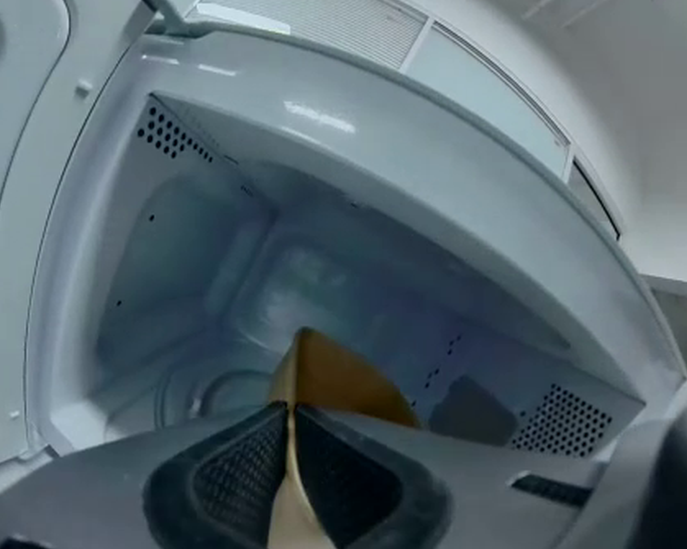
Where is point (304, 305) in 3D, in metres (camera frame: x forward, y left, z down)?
(0.329, 0.052, 0.042)

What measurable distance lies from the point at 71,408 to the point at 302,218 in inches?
11.52

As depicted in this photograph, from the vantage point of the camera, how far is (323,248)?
32.3cm

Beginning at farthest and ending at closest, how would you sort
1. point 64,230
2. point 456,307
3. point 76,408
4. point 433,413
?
point 456,307 > point 433,413 > point 76,408 > point 64,230

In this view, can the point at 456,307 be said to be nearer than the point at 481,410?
No

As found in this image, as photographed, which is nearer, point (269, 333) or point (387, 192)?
point (387, 192)

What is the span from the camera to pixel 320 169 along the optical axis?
8.4cm

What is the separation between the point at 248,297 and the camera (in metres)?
0.316

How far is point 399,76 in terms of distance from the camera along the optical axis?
0.065 meters

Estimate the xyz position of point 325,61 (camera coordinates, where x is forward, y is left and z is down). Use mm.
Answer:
(65, 2, -67)

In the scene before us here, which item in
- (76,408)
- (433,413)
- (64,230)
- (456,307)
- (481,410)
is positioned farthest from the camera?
(456,307)

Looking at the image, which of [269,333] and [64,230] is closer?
[64,230]

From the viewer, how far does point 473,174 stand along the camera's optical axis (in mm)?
69

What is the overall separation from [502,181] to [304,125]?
0.061 m

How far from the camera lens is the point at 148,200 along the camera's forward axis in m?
0.090

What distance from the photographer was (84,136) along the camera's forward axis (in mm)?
50

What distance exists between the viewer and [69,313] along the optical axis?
0.065m

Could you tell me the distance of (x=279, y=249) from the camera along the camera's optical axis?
1.045ft

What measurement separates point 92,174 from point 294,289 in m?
0.275

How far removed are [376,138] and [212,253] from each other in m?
0.209

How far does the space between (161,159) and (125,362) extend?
0.463 ft

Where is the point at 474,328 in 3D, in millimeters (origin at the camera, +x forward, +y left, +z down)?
(293, -161, 63)

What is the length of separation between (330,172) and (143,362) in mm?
193
